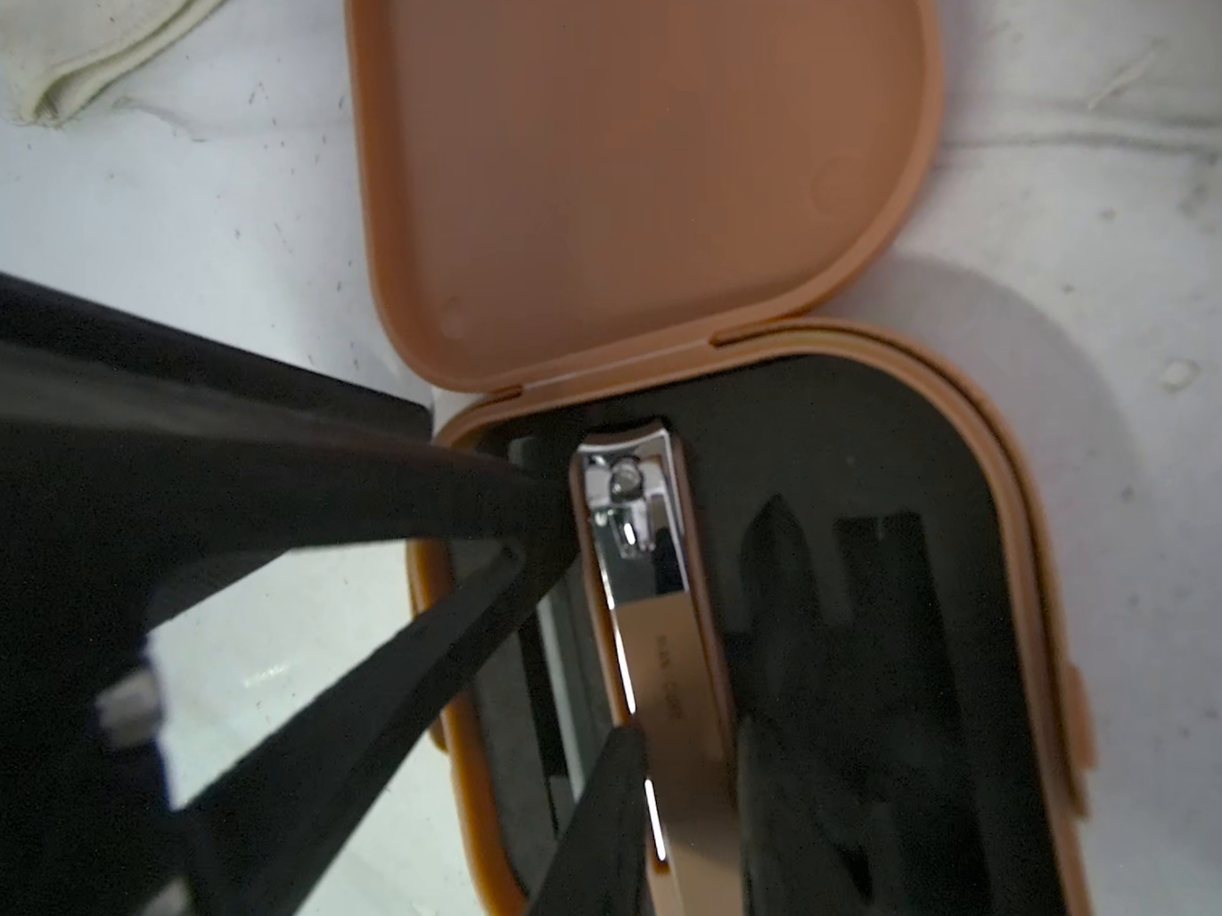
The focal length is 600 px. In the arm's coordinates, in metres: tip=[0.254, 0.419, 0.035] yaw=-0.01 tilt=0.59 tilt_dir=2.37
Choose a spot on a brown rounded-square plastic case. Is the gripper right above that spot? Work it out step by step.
Brown rounded-square plastic case: pixel (646, 78)
Where the gripper would land: (690, 757)
Gap right in the image ≈ -0.013 m
Gap up in the image ≈ 0.102 m
Image right, in the arm's axes = (cos(yaw), sin(yaw)) = (cos(-0.01), sin(-0.01)) = (1.000, -0.010)
Image up, in the arm's axes = (-sin(yaw), cos(yaw)) = (0.010, 1.000)
Move = gap right × image right + gap up × image up = -0.013 × (1.000, -0.010) + 0.102 × (0.010, 1.000) = (-0.012, 0.102) m
New position = tip + move = (0.254, 0.419) + (-0.012, 0.102) = (0.242, 0.521) m
Length of the move = √((-0.012)² + 0.102²) = 0.103 m
Lined up (within 0.02 m)? 0.103 ≥ 0.02, so no
